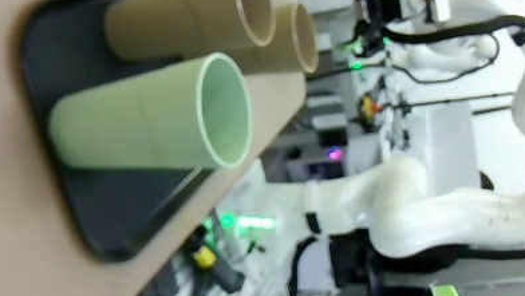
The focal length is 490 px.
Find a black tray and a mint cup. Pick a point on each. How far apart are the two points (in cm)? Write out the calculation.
Black tray: at (118, 205), depth ≈ 47.5 cm
Mint cup: at (178, 115), depth ≈ 33.1 cm
Difference across the image ≈ 12.1 cm
Depth difference = 47.5 − 33.1 = 14.4 cm
Straight-line distance = √(difference across the image² + depth difference²) = √(12.1² + 14.4²) = 18.8 cm
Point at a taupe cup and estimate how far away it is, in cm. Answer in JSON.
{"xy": [214, 8], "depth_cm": 41.4}
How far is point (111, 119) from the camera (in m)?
0.363
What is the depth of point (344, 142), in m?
2.552
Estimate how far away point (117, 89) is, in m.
0.373
